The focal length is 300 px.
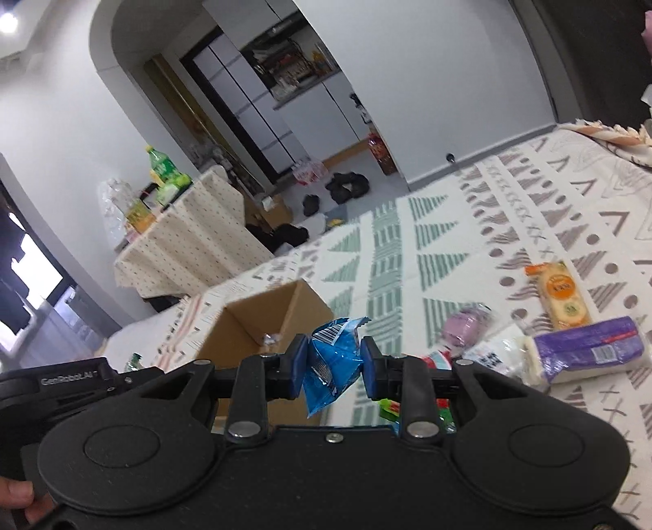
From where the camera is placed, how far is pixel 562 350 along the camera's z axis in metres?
0.174

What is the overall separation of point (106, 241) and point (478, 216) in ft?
6.349

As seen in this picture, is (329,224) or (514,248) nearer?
(514,248)

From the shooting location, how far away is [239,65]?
2.545 metres

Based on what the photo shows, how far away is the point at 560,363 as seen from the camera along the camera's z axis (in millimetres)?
166

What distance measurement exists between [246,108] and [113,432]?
11.291 ft

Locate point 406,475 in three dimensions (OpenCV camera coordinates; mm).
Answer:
(13, 37, 44)

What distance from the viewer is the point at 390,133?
1350 millimetres

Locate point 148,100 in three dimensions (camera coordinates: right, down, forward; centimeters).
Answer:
(-195.6, -176.2, 239.6)

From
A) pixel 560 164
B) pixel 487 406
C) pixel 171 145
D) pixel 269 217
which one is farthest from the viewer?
pixel 269 217

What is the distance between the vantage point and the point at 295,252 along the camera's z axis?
0.675 m

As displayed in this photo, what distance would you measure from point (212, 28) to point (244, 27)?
25.56 inches

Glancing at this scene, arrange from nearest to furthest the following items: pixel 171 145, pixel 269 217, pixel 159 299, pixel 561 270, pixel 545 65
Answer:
pixel 561 270
pixel 545 65
pixel 159 299
pixel 171 145
pixel 269 217

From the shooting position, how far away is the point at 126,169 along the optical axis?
1544 millimetres

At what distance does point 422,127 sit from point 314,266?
3.580 ft

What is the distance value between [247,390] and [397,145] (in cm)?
150.0

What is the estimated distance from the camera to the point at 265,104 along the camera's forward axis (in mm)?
2828

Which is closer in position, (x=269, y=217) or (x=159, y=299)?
(x=159, y=299)

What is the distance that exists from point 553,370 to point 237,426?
0.211 meters

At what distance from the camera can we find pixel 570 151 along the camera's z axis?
1.148 feet

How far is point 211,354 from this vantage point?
382mm

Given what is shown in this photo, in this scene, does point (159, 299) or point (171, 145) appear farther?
point (171, 145)

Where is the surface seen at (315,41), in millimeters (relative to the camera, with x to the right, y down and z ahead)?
(-181, -2195, 2345)
